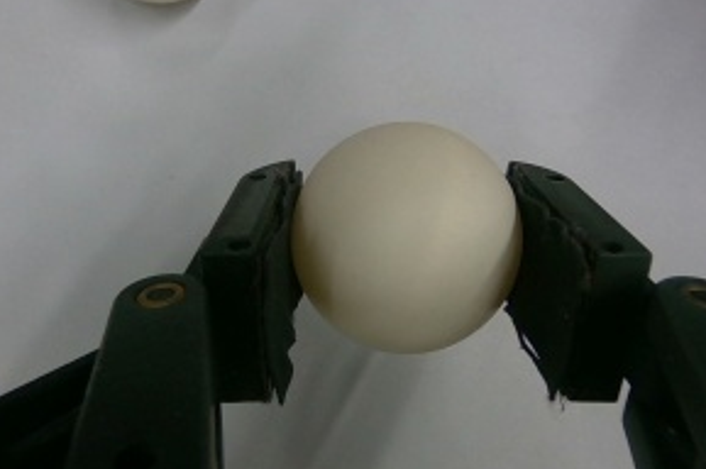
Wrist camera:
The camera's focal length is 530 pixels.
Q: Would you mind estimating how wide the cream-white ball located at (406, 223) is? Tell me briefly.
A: About 3.4 cm.
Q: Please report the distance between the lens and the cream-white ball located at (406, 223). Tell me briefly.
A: Approximately 7.1 cm.
